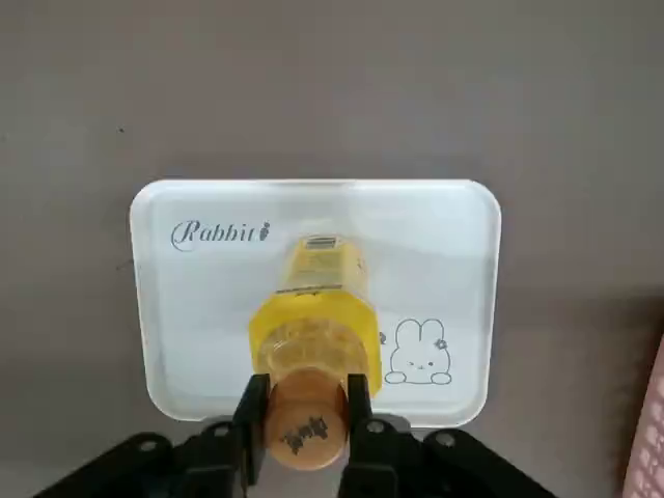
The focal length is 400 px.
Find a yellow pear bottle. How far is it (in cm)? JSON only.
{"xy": [314, 331], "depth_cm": 16.8}
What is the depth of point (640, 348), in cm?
34.6
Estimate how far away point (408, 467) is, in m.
0.097
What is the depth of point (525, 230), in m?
0.331
